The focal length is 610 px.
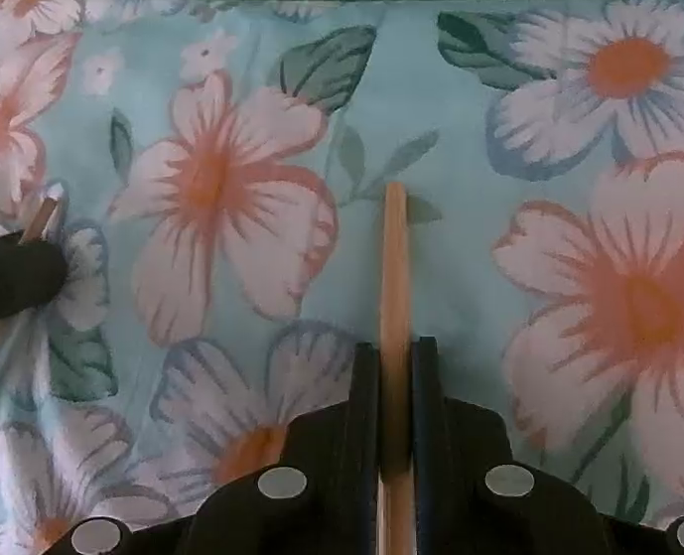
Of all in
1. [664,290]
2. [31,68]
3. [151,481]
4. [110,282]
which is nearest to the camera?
[664,290]

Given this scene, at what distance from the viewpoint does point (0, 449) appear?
145mm

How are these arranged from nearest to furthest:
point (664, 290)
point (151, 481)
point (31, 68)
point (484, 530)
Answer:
point (484, 530) → point (664, 290) → point (151, 481) → point (31, 68)

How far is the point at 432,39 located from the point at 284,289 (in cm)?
7.0

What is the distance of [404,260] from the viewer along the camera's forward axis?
0.121m

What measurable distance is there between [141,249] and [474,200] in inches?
3.23

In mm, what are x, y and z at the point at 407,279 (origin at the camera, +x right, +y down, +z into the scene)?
(13, 0, 121)

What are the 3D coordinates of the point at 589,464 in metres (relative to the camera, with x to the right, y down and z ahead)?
(0.043, 0.034, 0.098)

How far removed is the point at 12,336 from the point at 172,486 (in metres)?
0.070

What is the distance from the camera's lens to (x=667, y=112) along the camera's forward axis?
0.113 metres

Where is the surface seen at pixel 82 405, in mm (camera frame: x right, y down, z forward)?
(-64, 32, 139)

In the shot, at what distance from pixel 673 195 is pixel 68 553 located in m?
0.120

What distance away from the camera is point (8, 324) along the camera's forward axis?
0.517 feet

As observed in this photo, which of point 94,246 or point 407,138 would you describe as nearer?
point 407,138

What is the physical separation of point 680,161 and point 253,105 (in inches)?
3.98

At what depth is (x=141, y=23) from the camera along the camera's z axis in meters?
0.177

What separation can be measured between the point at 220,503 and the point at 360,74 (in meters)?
0.105

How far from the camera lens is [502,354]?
0.110 metres

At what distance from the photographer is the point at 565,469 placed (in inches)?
3.93

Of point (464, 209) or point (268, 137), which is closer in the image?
point (464, 209)

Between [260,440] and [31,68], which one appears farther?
[31,68]

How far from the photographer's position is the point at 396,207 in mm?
126

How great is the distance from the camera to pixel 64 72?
0.588 ft
